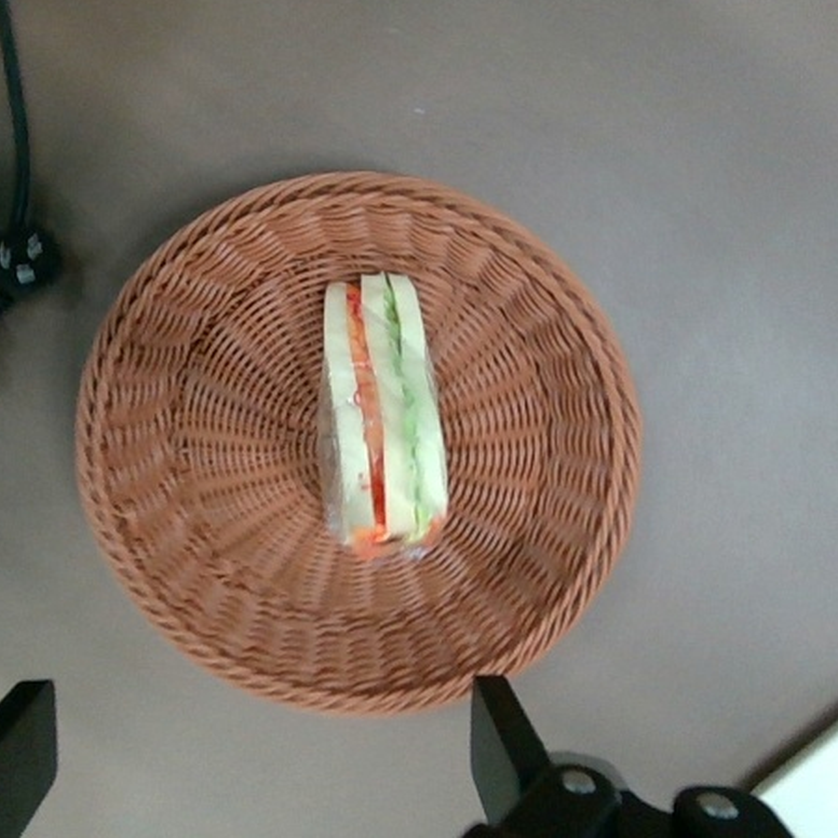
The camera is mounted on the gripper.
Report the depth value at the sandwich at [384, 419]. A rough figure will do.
The sandwich at [384, 419] sits about 328 mm away.
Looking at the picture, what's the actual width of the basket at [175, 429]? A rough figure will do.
Just about 289 mm.
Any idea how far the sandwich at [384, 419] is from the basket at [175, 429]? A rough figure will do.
I'd say 148 mm.
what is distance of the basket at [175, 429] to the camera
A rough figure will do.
It's about 416 mm away.
